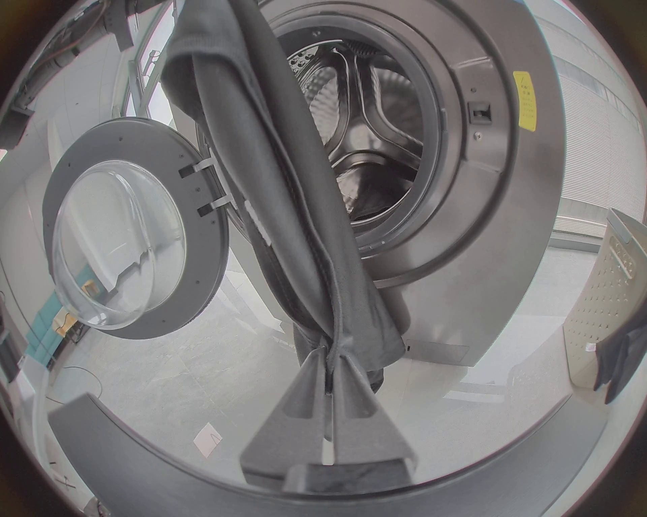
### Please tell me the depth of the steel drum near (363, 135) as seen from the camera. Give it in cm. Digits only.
37.3

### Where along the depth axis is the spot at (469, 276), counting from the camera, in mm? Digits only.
180

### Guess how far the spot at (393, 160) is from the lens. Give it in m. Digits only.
0.389

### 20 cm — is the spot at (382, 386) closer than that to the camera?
No

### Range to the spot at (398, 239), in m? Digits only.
0.207

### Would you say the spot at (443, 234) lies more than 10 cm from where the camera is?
Yes

